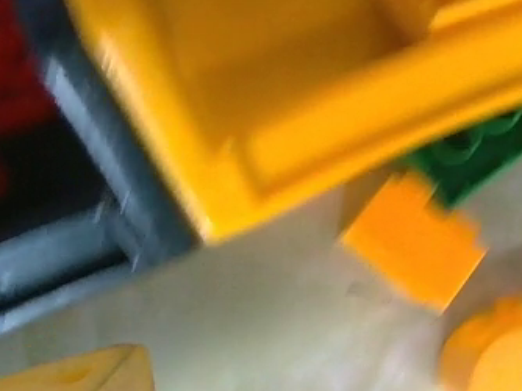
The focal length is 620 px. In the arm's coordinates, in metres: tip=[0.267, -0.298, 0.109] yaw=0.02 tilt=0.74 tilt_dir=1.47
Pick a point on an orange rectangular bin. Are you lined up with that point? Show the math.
Orange rectangular bin: pixel (378, 99)
Spot straight below the gripper: (306, 313)
Error right in the image ≈ 0.013 m
Error up in the image ≈ 0.052 m
Image right, in the arm's axes = (cos(yaw), sin(yaw)) = (cos(0.02), sin(0.02)) = (1.000, 0.020)
Image up, in the arm's axes = (-sin(yaw), cos(yaw)) = (-0.020, 1.000)
Move = error right * image right + error up * image up = 0.013 * (1.000, 0.020) + 0.052 * (-0.020, 1.000) = (0.012, 0.052) m
Target = tip + move = (0.267, -0.298) + (0.012, 0.052) = (0.279, -0.246) m
Distance to move = sqrt(0.012^2 + 0.052^2) = 0.053 m
Lined up (within 0.02 m)? 0.053 >= 0.02, so no
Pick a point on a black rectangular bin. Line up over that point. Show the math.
Black rectangular bin: pixel (66, 99)
Spot straight below the gripper: (306, 313)
Error right in the image ≈ -0.051 m
Error up in the image ≈ 0.041 m
Image right, in the arm's axes = (cos(yaw), sin(yaw)) = (cos(0.02), sin(0.02)) = (1.000, 0.020)
Image up, in the arm's axes = (-sin(yaw), cos(yaw)) = (-0.020, 1.000)
Move = error right * image right + error up * image up = -0.051 * (1.000, 0.020) + 0.041 * (-0.020, 1.000) = (-0.052, 0.040) m
Target = tip + move = (0.267, -0.298) + (-0.052, 0.040) = (0.215, -0.258) m
Distance to move = sqrt((-0.052)^2 + 0.040^2) = 0.066 m
Already lined up (within 0.02 m)? 0.066 >= 0.02, so no
